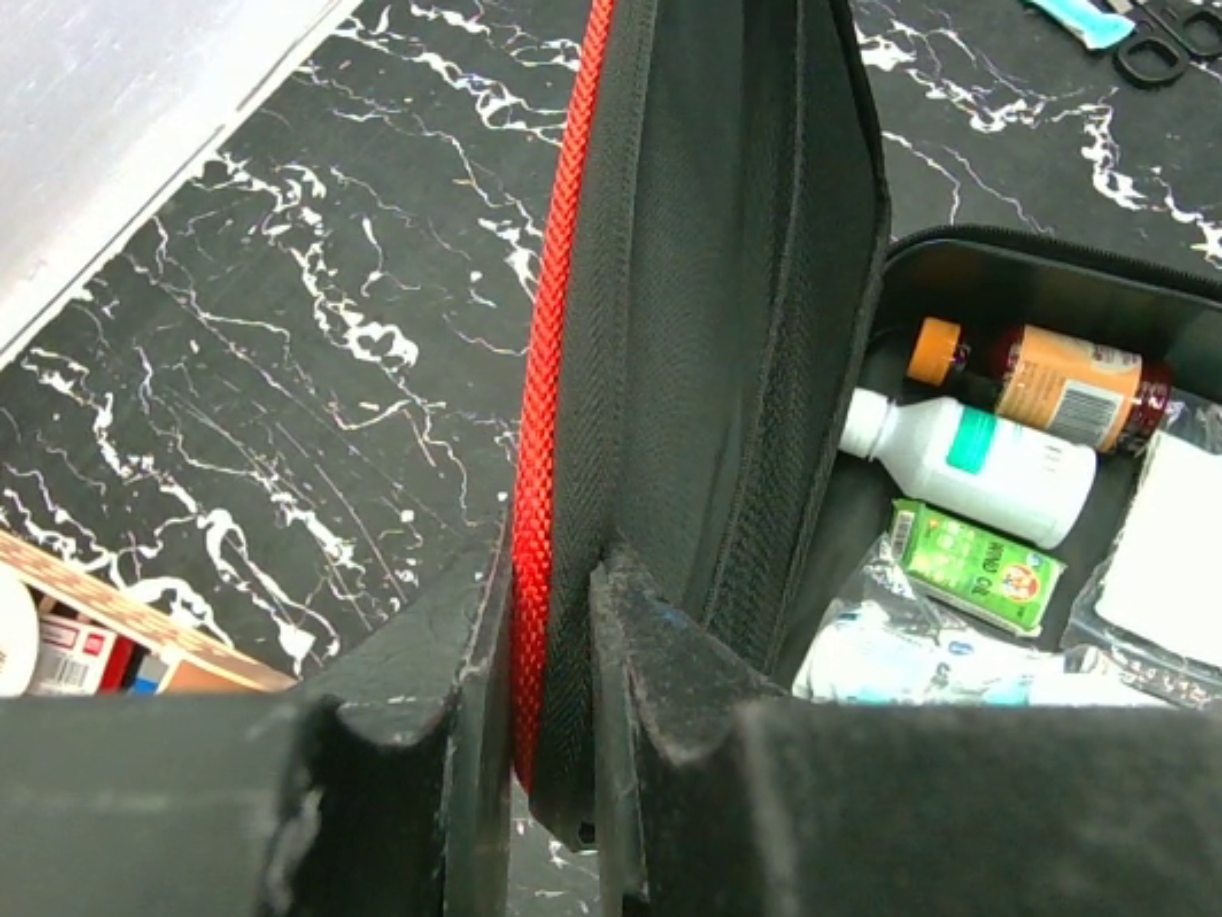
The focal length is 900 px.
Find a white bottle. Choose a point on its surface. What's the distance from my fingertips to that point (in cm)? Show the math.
Where the fingertips would meet: pixel (553, 538), depth ≈ 14.9 cm
White bottle: pixel (991, 469), depth ≈ 36.5 cm
Forward = object depth - fingertip depth = 36.5 - 14.9 = 21.6 cm
Right of the fingertips ≈ 17.5 cm
Down from the fingertips ≈ 0.0 cm
Distance = sqrt(forward^2 + right^2 + down^2) = sqrt(21.6^2 + 17.5^2 + 0.0^2) = 27.8 cm
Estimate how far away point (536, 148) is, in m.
0.515
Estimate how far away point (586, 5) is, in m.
0.546
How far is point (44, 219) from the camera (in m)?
0.521
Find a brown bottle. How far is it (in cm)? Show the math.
Position in the image: (1099, 396)
Edge pixels: (1026, 423), (1053, 333)
Size in the image = sqrt((1053 - 1026)^2 + (423 - 333)^2) = 94 px
Real size ≈ 4.0 cm
Depth = focal length * real size / size in the image = 900 * 4.0 / 94 = 38.3 cm
